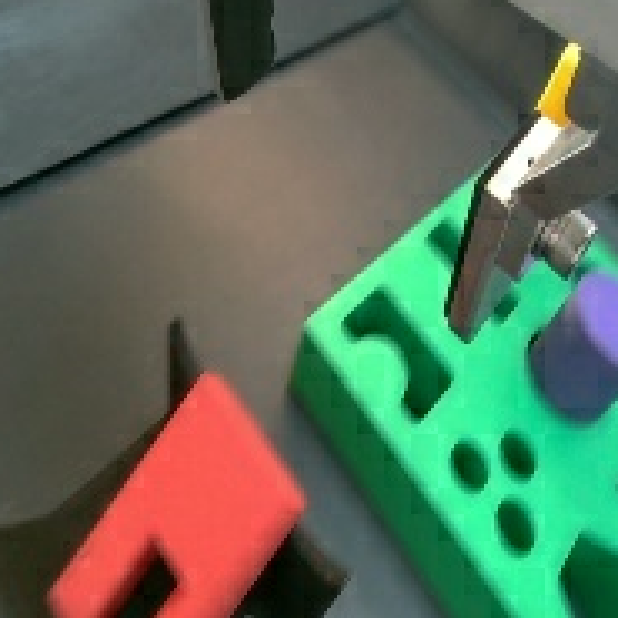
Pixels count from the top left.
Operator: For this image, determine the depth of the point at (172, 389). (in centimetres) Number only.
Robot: 28.2
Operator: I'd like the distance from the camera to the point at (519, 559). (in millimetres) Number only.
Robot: 263
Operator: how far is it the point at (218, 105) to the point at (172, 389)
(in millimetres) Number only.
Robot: 228
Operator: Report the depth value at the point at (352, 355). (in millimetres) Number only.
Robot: 296
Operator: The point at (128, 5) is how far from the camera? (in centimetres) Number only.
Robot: 39.1
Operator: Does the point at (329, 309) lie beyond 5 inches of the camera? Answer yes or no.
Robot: Yes.
